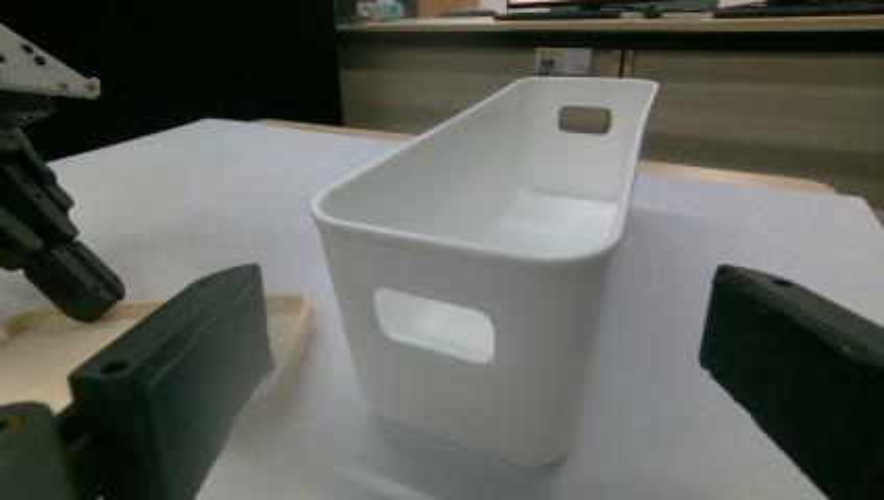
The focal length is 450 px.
Pick the case at x=282, y=321 as your reference: is the white bin at x=543, y=344 to the left or to the right in the frame?
(A) left (B) right
(B)
Is the white bin at x=543, y=344 wider than 18 centimetres in width?
(A) Yes (B) No
(B)
hey, quick one: if someone slid the case at x=282, y=321 over to the white bin at x=543, y=344, would it be getting closer to the camera or farther from it?
(A) farther (B) closer
(B)
